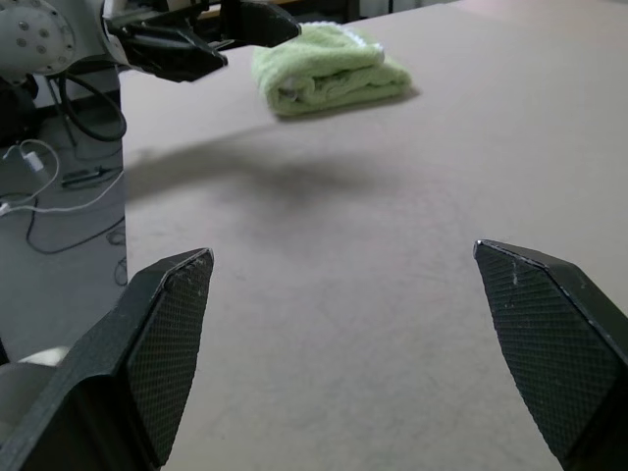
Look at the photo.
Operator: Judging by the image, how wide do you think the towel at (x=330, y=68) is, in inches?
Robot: Just about 5.4 in.
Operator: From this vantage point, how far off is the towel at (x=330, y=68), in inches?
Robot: It's roughly 15.7 in from the lens.
